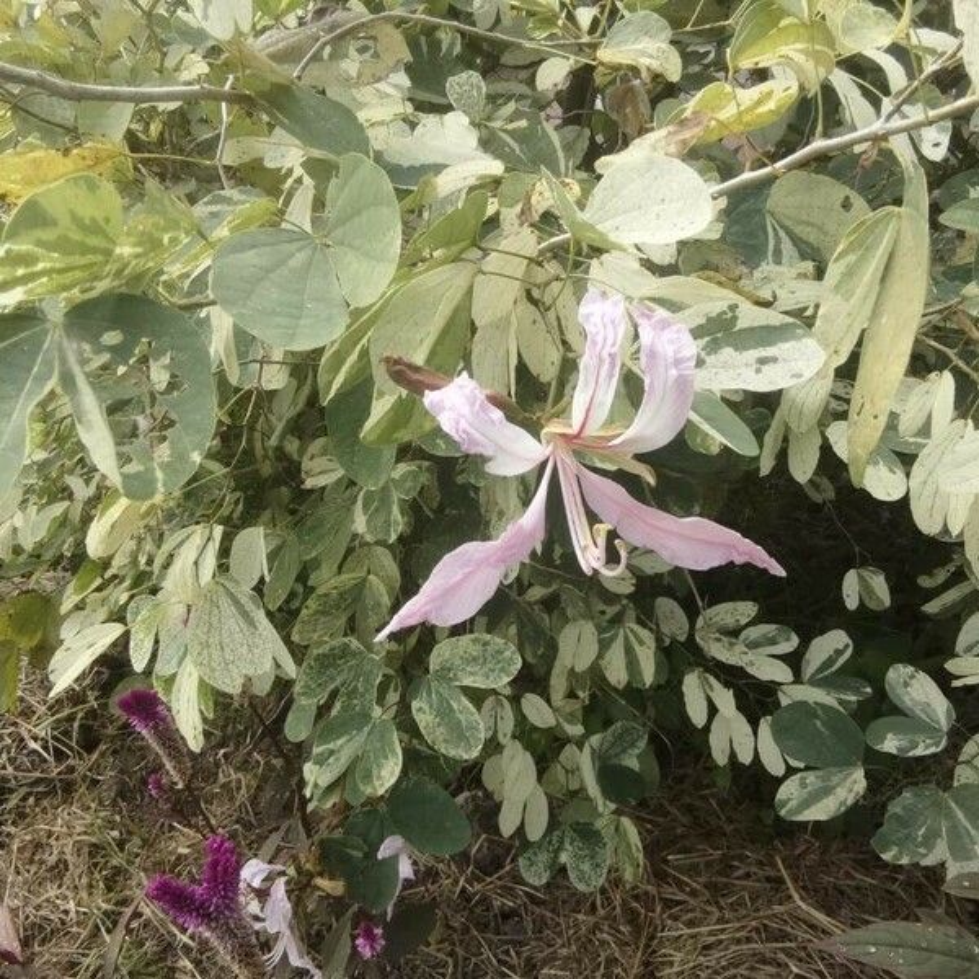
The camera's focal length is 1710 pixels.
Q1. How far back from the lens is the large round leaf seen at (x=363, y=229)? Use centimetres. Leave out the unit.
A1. 44.0

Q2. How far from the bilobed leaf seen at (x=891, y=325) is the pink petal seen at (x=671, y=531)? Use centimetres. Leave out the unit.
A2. 7.5

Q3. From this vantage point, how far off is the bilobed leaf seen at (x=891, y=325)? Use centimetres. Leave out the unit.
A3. 42.8

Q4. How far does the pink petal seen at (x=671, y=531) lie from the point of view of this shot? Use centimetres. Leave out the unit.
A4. 42.6

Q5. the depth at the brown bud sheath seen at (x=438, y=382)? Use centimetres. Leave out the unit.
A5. 41.0

